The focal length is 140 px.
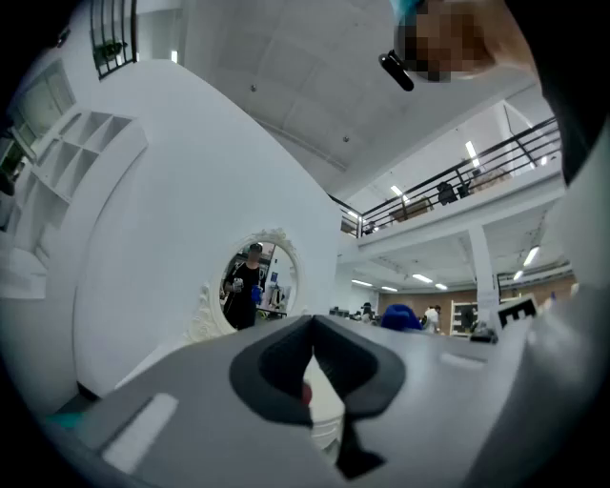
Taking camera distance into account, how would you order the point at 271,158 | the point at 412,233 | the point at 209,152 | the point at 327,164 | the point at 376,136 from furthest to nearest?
the point at 327,164, the point at 376,136, the point at 412,233, the point at 271,158, the point at 209,152

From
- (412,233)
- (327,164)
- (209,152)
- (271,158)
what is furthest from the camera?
(327,164)

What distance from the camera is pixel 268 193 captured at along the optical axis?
95.7 centimetres

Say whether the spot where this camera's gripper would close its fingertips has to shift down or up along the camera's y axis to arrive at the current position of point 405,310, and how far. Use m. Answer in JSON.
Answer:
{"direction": "down", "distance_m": 0.038}

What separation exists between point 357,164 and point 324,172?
128.4 cm

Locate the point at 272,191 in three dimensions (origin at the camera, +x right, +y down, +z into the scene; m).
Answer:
(-0.256, -0.381, 0.976)

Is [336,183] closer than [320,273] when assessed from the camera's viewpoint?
No

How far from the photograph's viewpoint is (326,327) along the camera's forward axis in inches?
3.48

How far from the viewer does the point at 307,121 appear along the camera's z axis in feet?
11.15

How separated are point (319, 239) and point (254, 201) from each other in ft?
1.76

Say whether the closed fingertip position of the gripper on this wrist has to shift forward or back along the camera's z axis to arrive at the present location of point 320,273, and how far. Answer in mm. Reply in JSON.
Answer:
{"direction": "forward", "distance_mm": 900}

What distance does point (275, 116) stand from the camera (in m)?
3.34

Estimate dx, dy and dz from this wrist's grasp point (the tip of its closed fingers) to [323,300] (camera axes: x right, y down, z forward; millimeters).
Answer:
(102, 344, 856)

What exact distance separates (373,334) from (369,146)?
5075mm

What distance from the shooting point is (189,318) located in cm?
56.6

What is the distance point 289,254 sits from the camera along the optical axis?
0.91 meters

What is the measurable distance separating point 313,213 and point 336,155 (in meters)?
4.25

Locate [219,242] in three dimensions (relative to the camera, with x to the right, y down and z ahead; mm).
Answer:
(-497, -9, 736)

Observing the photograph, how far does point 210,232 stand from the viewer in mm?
722

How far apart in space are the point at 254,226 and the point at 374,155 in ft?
14.25

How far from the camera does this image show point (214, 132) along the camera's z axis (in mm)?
850

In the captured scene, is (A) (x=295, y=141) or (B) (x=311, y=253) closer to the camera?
(B) (x=311, y=253)

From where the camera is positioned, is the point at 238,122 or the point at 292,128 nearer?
the point at 238,122

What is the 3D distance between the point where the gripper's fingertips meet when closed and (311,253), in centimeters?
90.0

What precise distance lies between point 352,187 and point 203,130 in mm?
4420

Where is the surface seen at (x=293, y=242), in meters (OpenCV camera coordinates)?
(-0.094, -0.011, 0.906)

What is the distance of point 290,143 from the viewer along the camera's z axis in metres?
4.03
